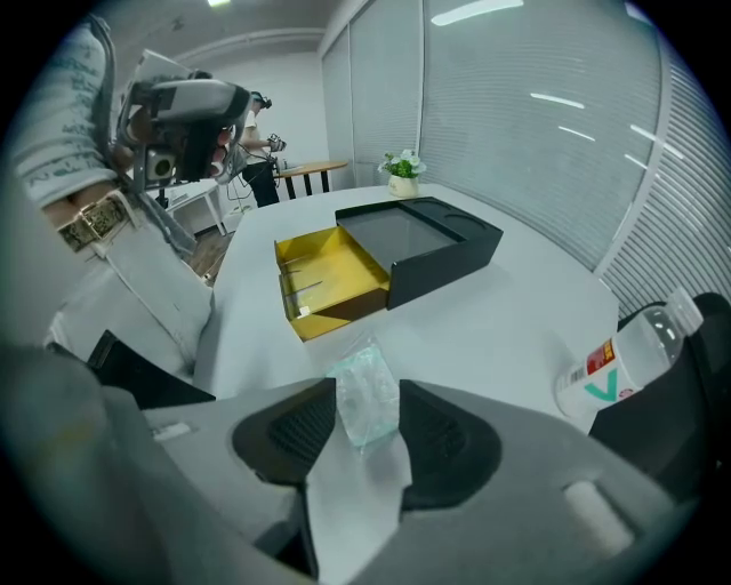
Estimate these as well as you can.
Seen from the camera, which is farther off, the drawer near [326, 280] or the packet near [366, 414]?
the drawer
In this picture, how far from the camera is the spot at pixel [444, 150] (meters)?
0.752 meters
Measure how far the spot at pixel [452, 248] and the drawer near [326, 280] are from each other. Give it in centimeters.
20.0 centimeters
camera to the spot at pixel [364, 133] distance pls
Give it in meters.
1.324 meters
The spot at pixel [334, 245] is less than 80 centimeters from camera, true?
yes
